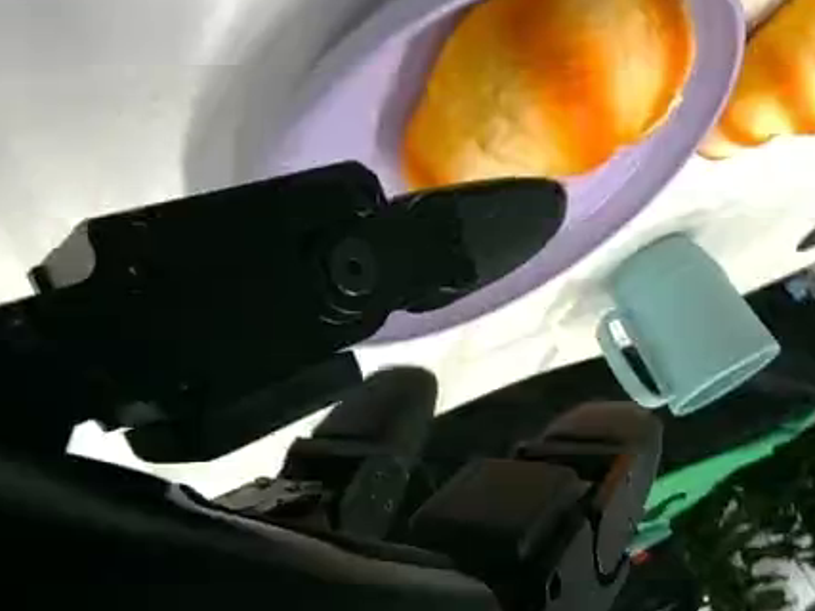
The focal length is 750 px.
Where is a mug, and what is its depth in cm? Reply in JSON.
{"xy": [695, 333], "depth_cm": 44.7}
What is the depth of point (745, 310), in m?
0.46
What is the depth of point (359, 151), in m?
0.24
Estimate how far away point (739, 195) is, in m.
0.47
